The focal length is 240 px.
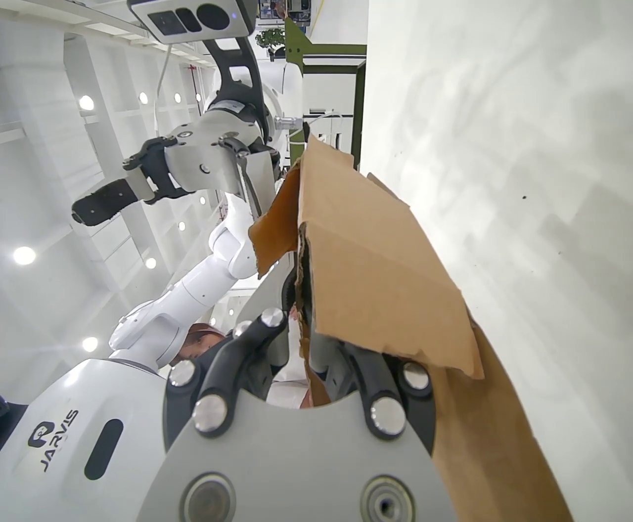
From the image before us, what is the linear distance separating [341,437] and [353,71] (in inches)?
44.18

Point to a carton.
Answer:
(375, 278)

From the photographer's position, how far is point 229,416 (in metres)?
0.055

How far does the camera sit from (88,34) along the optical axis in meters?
3.140

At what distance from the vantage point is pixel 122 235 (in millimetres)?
4137

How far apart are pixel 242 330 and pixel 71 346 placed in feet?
16.406

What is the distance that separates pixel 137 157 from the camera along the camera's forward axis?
6.39 inches

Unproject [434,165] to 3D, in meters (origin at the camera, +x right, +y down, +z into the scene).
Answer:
(0.158, -0.103, 0.289)

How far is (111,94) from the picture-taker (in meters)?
3.772

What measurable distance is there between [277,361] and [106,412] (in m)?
0.378

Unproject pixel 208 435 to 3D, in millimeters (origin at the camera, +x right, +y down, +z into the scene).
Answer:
(-23, 43, 51)

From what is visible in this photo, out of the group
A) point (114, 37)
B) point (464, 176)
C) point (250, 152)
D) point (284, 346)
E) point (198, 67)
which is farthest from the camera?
point (198, 67)

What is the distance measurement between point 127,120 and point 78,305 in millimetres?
3358

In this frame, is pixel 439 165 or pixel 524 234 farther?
pixel 439 165

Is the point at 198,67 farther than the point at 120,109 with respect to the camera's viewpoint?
Yes

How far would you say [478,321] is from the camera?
0.234 m

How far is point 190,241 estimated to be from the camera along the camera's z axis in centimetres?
605.3

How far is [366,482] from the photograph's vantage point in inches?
1.78
